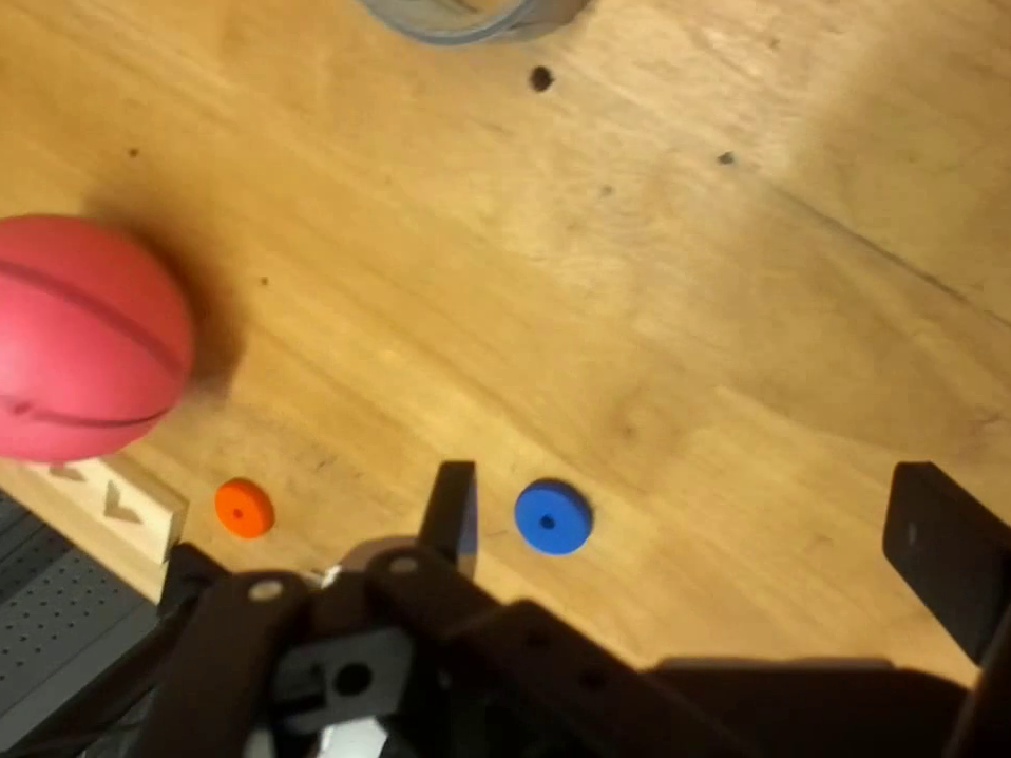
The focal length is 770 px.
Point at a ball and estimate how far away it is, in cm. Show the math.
Location: (48, 341)
Edges: (49, 215), (49, 462)
Size in pixels = 462 − 215 = 247 px
Physical size ≈ 11.1 cm
Depth = focal length × physical size / size in pixels = 770 × 11.1 / 247 = 34.6 cm
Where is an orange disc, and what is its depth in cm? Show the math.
Location: (245, 507)
Edges: (220, 485), (267, 532)
Size in pixels = √((267 − 220)² + (532 − 485)²) = 66 px
Physical size ≈ 3.9 cm
Depth = focal length × physical size / size in pixels = 770 × 3.9 / 66 = 45.5 cm
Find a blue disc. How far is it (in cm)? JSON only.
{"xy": [552, 516], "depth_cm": 36.9}
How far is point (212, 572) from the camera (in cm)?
49.9
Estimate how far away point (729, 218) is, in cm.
29.0
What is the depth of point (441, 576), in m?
0.112
